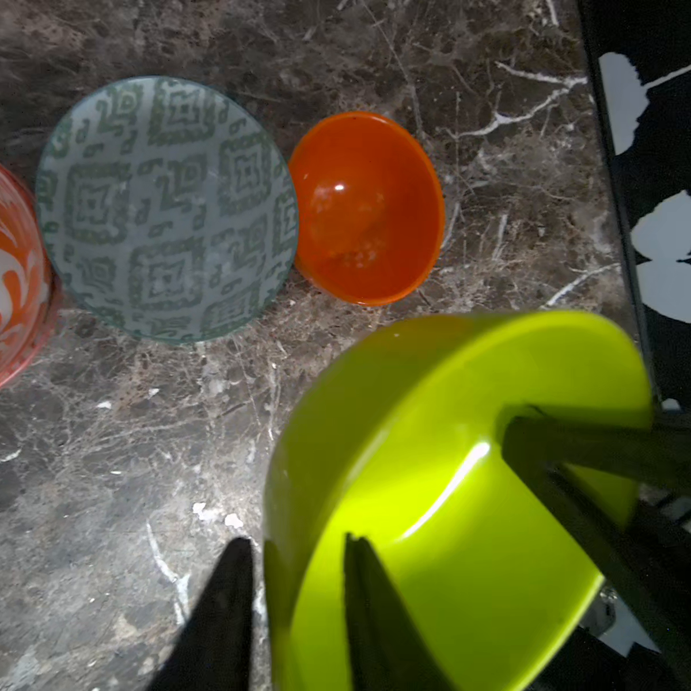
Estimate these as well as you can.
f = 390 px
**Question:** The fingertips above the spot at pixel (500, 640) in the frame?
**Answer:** Yes.

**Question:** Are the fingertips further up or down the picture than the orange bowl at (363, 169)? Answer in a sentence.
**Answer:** The fingertips are further down in the picture.

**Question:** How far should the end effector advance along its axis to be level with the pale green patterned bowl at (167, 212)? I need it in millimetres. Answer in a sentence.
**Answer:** The forward offset of the pale green patterned bowl at (167, 212) from the gripper's fingertips along the approach axis is 172 millimetres.

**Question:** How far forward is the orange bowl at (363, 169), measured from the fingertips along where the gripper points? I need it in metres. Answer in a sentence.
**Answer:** The approach depth from the fingertips to the orange bowl at (363, 169) is about 0.228 metres.

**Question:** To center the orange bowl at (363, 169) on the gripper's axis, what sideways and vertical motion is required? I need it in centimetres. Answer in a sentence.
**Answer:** The alignment correction needed for the orange bowl at (363, 169) in the tool frame is 4.6 centimetres right and 6.3 centimetres up.

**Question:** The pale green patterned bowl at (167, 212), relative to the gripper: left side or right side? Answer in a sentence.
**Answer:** To line up with the pale green patterned bowl at (167, 212), the gripper must shift left.

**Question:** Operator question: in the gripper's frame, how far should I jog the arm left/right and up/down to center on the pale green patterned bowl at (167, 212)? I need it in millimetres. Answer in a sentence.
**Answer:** In the gripper frame, pointing the fingers straight at the pale green patterned bowl at (167, 212) calls for a shift of 76 millimetres left and 46 millimetres up.

